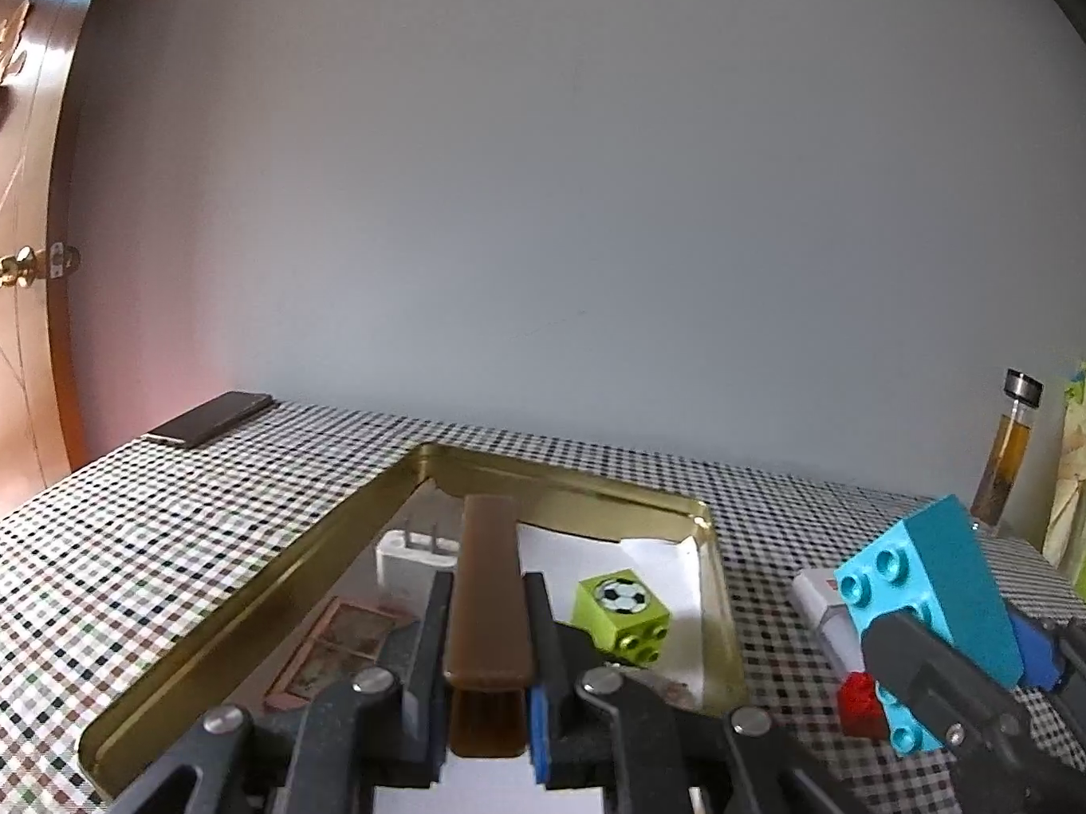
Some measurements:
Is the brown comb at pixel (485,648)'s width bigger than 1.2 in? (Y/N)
N

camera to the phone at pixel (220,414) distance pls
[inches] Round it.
19 in

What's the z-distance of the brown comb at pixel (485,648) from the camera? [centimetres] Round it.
9 cm

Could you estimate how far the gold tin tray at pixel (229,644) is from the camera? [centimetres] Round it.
17 cm

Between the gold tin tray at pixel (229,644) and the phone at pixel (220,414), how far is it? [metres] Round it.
0.38 m

